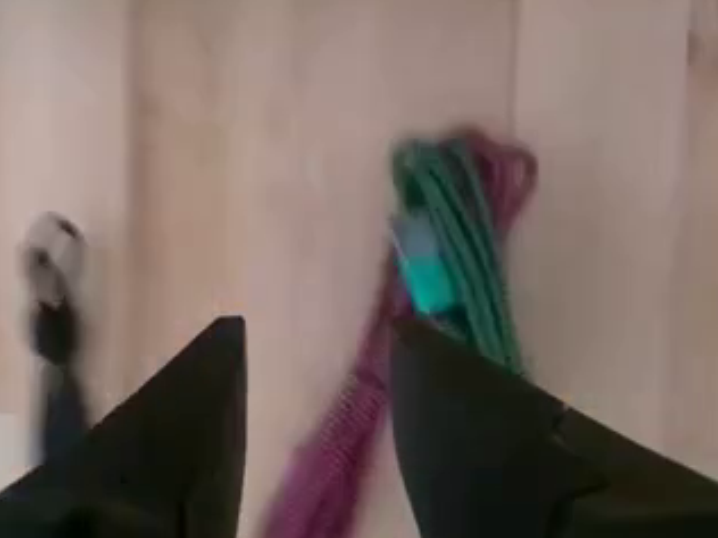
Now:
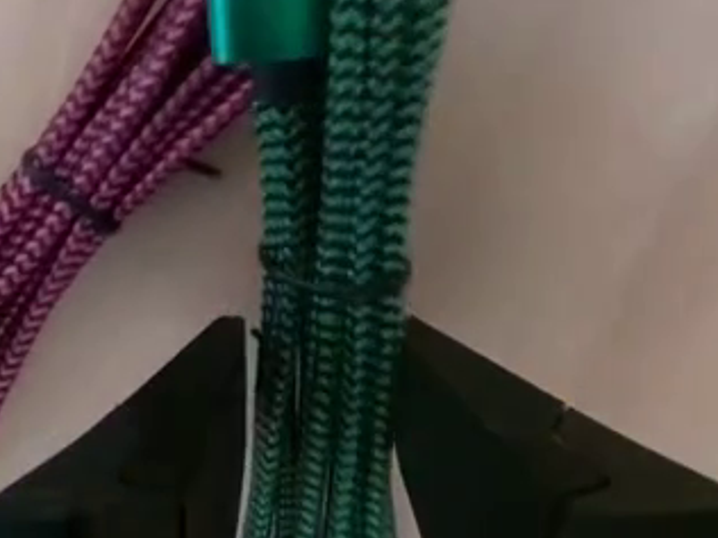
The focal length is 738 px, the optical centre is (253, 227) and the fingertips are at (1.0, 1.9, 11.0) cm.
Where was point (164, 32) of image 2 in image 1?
[395, 305]
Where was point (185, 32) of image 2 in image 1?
[403, 311]
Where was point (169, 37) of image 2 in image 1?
[397, 306]
